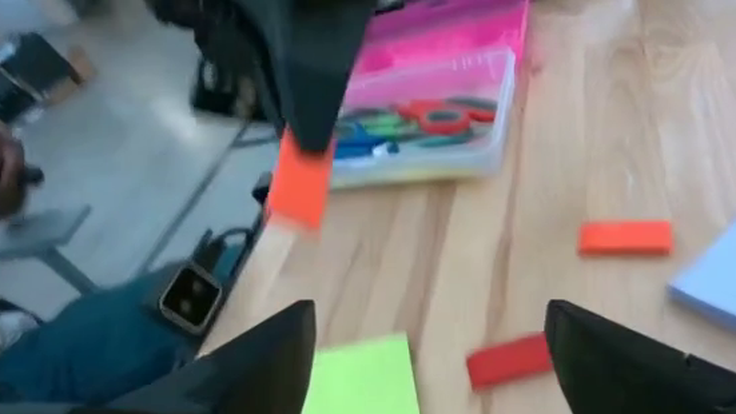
In a left-to-right scan of the image, is the small red rectangular block at (514, 359) met after or before the midpoint?
After

Scanning the photo from the right edge inward, does the small red rectangular block at (514, 359) show up earlier than the orange block at (631, 238)?
No

If only the orange block at (631, 238) can be moved, which way, right or left, should it go in the camera image to line up with the gripper?
Left

